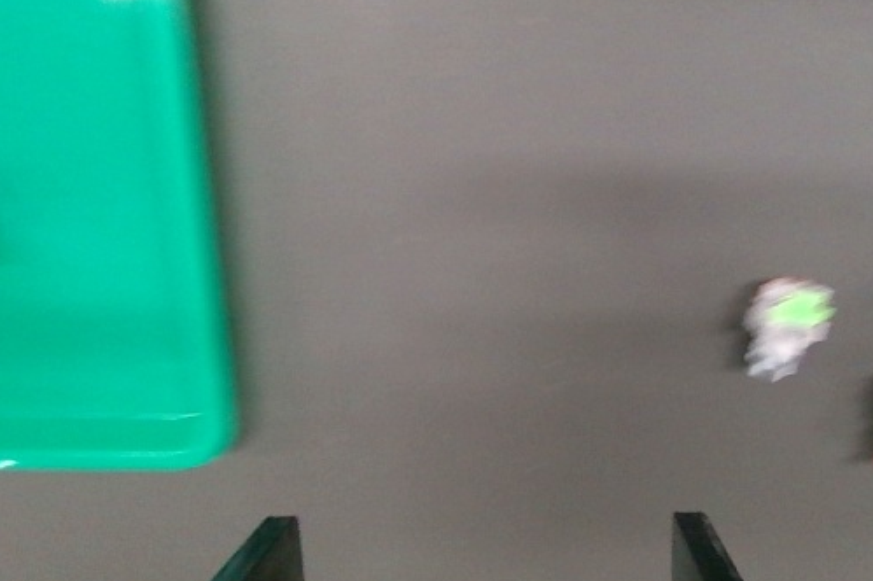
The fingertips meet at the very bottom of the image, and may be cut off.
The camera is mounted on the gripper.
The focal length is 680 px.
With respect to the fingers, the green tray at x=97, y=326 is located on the left.
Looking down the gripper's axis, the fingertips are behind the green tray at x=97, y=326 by 11 inches.
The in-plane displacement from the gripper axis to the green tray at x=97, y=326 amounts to 11 inches left and 1 inch up.
